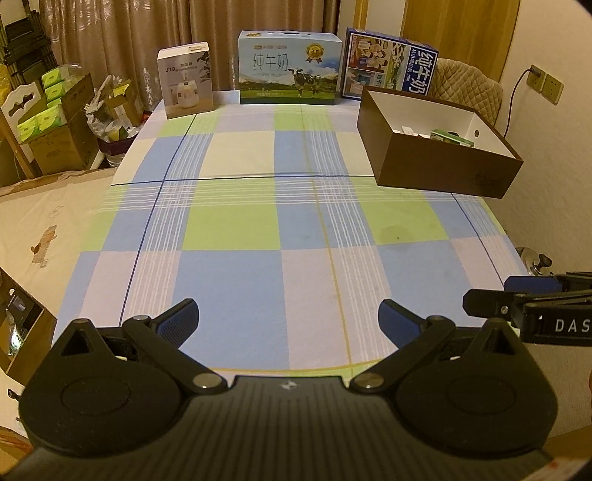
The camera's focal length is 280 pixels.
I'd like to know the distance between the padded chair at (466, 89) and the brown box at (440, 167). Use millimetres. Roughly 613 millimeters.
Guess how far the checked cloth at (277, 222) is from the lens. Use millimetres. Roughly 437 millimeters.
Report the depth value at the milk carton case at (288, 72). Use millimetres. Roughly 656 millimeters.
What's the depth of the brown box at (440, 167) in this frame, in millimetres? Roughly 464 millimeters.
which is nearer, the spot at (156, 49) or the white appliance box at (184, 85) The white appliance box at (184, 85).
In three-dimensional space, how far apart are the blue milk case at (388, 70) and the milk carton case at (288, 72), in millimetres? Roughly 309 millimeters.
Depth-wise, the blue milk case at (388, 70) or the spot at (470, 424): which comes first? The spot at (470, 424).
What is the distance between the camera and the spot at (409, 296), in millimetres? Roughly 355 millimeters.
